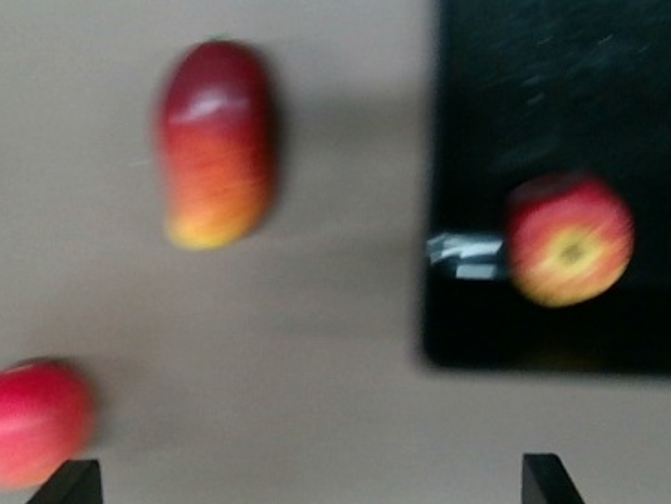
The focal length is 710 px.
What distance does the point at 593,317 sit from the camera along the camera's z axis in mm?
410

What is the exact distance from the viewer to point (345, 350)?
47.9 cm

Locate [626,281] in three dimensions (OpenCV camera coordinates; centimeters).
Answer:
(18.3, 1.8, 44.1)

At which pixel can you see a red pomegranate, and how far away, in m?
[21,420], 0.453 m

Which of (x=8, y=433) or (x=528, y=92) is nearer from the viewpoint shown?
(x=528, y=92)

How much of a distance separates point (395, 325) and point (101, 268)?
196 millimetres

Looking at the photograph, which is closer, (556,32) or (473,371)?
(473,371)

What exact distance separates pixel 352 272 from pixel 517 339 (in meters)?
0.117

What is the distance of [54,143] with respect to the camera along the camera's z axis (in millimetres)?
442

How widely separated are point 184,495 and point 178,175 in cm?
26.7

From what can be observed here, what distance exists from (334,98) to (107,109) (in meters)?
0.139

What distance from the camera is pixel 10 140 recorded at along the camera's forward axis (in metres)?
0.444

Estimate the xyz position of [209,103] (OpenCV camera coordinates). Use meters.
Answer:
(-0.065, -0.078, 0.368)

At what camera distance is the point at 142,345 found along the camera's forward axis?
1.615 feet

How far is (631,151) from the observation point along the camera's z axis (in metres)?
0.412

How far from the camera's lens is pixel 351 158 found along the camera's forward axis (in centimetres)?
42.8

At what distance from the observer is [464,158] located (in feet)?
1.383
